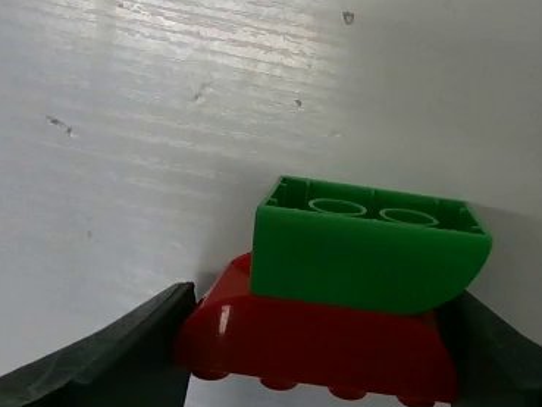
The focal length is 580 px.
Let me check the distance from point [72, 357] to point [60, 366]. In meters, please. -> Around 0.004 meters, point to point.
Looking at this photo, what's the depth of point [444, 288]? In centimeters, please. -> 10.7 centimeters, roughly.
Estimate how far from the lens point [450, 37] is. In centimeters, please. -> Point [450, 37] sits about 13.1 centimeters away.
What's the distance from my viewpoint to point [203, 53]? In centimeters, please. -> About 14.3 centimeters.
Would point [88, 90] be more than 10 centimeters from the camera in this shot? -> yep
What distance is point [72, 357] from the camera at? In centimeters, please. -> The camera is 9.9 centimeters from point [72, 357].
